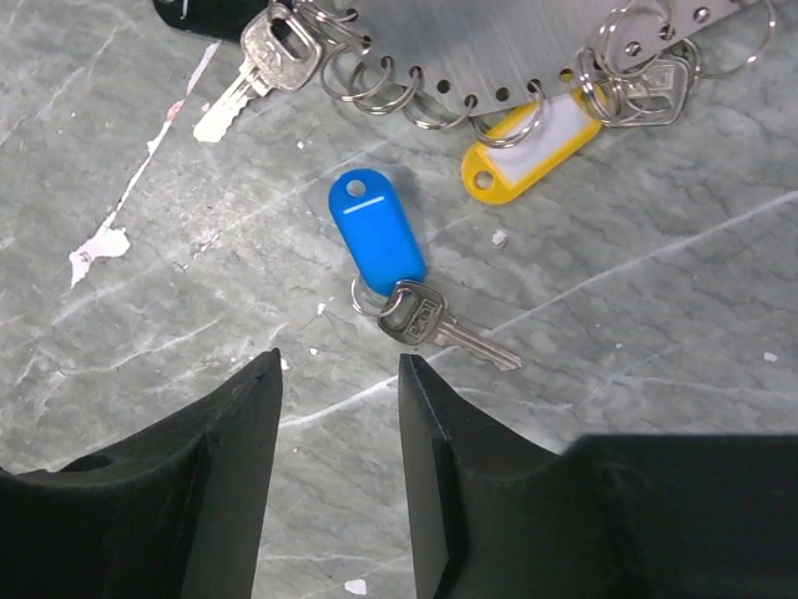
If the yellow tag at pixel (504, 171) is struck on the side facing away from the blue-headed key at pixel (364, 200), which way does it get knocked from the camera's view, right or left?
Left
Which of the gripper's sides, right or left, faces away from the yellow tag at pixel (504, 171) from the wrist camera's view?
Left
